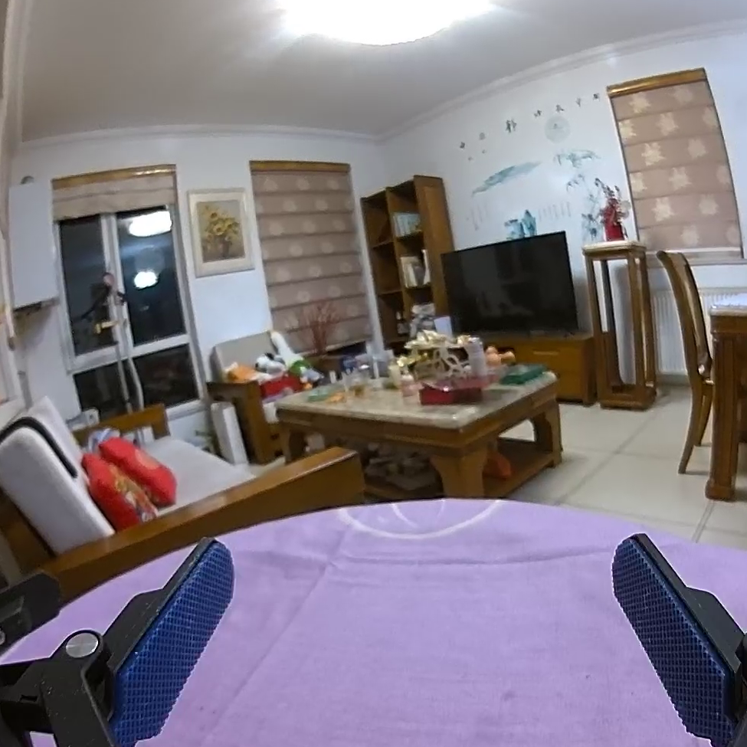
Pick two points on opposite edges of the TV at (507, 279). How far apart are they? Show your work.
Actual size ≈ 70.3 cm
Endpoints: (502, 241), (516, 332)
Size in pixels = √((516 − 502)² + (332 − 241)²) = 92 px
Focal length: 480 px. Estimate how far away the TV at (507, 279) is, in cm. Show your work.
Distance from the camera = focal length × actual size / size in pixels = 480 × 70.3 / 92 = 366.8 cm
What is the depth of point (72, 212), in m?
2.592
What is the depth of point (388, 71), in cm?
294.7
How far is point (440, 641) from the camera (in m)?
0.250
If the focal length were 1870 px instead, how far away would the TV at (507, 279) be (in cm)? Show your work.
Distance from the camera = focal length × actual size / size in pixels = 1870 × 70.3 / 92 = 1428.9 cm
